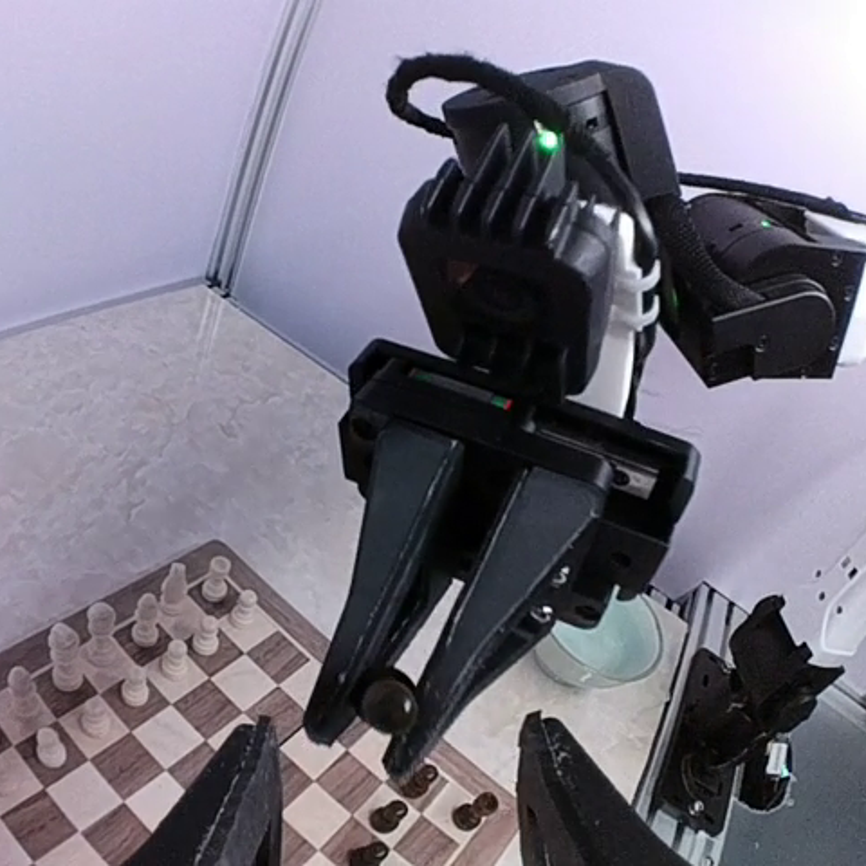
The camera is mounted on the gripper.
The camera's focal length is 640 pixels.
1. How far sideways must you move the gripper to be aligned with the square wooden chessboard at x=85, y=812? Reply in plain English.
Taken left-right from the claw, the square wooden chessboard at x=85, y=812 is located 15.7 cm left.
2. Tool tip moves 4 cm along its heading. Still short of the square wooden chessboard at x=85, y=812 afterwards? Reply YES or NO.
YES
